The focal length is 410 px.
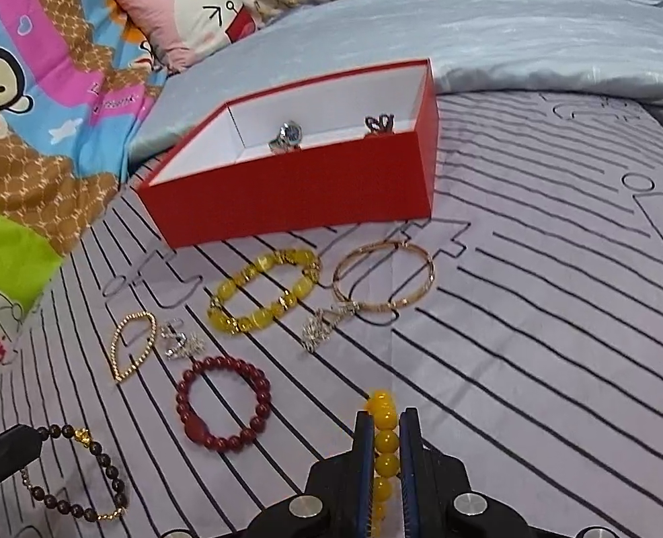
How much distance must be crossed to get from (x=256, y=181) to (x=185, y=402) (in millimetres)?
152

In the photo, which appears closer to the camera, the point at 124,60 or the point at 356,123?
the point at 356,123

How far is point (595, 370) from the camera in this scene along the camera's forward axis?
0.161m

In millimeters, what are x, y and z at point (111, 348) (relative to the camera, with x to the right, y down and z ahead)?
(-166, 53, 276)

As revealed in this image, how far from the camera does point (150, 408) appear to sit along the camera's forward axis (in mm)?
230

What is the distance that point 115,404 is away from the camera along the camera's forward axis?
242mm

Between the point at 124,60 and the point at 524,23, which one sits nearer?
the point at 524,23

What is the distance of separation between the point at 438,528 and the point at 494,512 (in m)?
0.011

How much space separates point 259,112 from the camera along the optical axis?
17.19 inches

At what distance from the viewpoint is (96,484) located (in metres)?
0.198

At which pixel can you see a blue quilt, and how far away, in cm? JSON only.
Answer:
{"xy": [587, 45], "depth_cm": 42.7}

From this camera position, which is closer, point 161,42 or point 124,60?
point 124,60

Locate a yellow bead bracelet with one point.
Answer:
(385,442)

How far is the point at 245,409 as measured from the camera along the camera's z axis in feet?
0.690

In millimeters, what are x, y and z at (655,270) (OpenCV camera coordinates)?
(184, -5, 186)

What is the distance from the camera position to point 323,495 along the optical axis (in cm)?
7.6

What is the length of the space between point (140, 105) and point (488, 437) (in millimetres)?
742

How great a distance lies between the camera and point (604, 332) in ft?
0.568

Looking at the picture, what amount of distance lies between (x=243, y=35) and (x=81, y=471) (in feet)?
3.805
